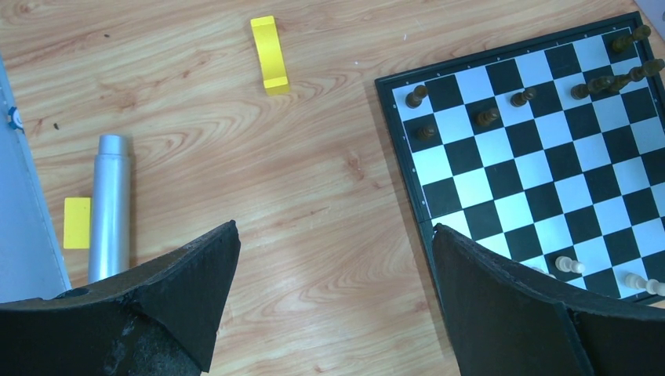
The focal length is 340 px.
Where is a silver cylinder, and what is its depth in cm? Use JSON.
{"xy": [109, 226], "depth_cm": 32.4}
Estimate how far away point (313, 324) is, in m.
0.363
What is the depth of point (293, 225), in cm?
36.7
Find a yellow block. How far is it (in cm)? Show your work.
Position in the image: (77, 204)
Endpoints: (77, 197), (77, 248)
Apparent span = 248 - 197 = 51 px
Physical span ≈ 5.0 cm
Distance from the camera = focal length × physical span / apparent span = 340 × 5.0 / 51 = 33.3 cm
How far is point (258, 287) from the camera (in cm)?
36.1
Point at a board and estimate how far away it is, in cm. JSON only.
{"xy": [541, 182], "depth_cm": 36.4}
